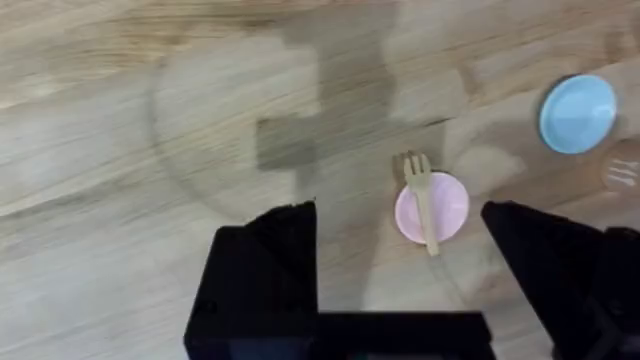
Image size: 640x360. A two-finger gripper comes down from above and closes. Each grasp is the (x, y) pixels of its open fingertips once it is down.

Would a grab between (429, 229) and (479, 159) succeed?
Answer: No

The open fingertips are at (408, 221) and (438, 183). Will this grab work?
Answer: No

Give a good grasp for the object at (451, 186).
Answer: [[396, 233], [452, 169]]

